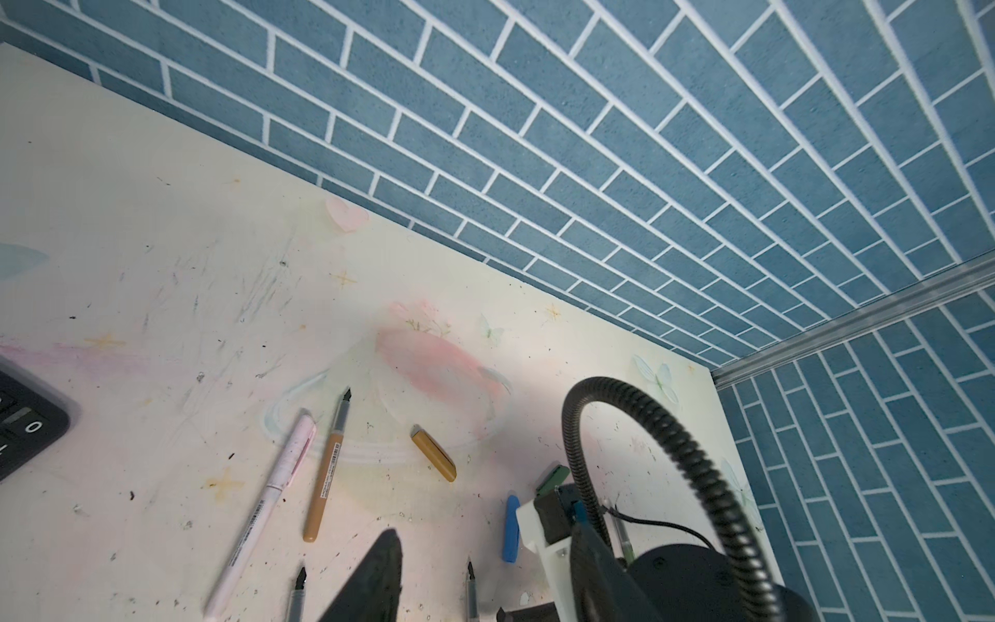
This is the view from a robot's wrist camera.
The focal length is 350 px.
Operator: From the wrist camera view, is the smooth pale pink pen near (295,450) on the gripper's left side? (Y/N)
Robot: Y
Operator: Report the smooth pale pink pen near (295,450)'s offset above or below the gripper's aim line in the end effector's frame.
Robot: down: 4.7 in
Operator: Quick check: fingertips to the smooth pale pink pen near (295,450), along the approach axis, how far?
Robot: 6.4 in
